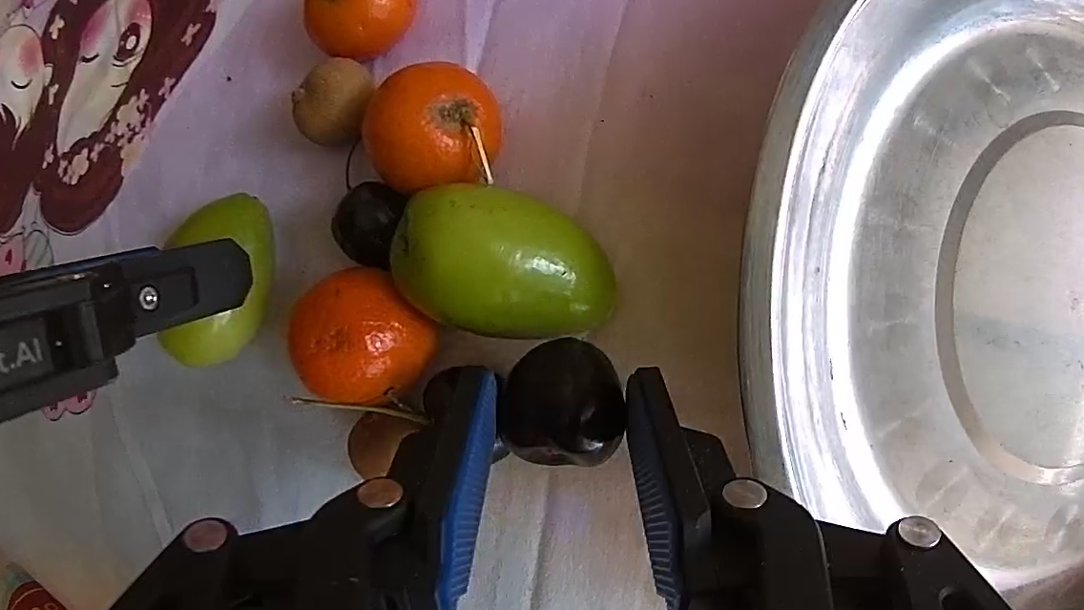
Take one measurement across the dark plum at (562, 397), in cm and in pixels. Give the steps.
Physical size ≈ 2.9 cm
Opposite edges: (561, 465), (564, 338)
Size in the image = √((564 − 561)² + (465 − 338)²) = 127 px
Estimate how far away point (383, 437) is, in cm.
14.3
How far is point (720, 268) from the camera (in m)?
0.149
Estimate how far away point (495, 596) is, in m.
0.146
